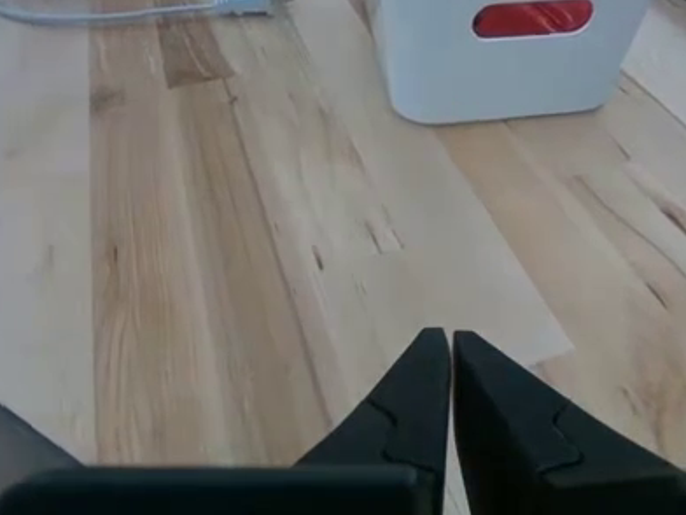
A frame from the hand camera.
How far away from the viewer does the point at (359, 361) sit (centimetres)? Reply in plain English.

The camera sees the point at (359, 361) at a depth of 21.7 centimetres.

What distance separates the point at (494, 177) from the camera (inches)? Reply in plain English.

From the viewpoint of this photo, the point at (494, 177) is 10.9 inches away.

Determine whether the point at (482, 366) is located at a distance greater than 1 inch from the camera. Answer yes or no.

Yes

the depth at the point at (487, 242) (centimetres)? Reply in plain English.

The estimated depth of the point at (487, 242) from the camera is 25.0 centimetres.

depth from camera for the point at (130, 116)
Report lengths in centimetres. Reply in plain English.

The range from the camera to the point at (130, 116) is 33.0 centimetres.

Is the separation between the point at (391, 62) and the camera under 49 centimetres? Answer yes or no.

Yes

